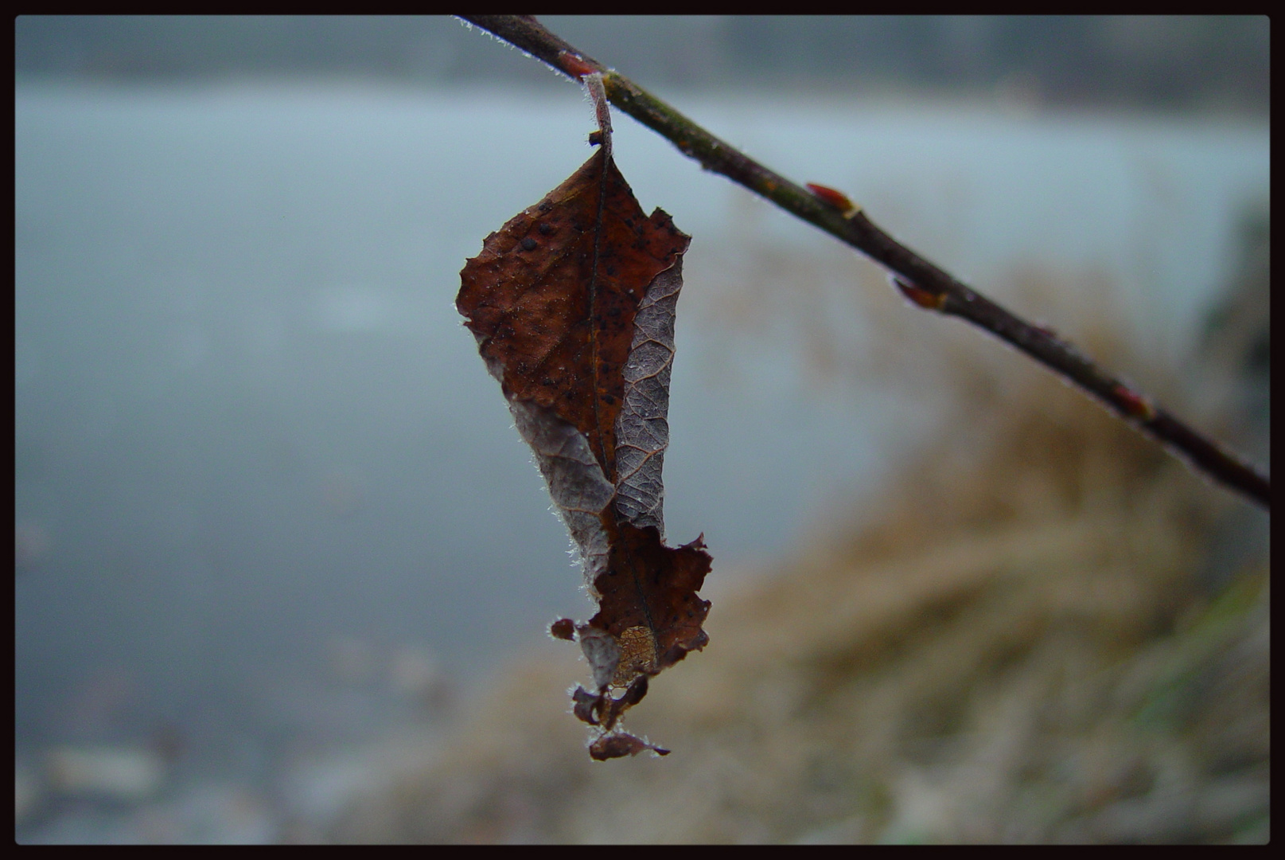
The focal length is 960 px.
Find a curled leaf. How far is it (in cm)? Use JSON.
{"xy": [595, 410], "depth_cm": 8.7}
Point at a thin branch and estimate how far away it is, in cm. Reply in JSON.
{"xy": [885, 253], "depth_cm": 10.8}
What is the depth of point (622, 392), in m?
0.09
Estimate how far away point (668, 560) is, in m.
0.09
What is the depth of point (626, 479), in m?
0.09
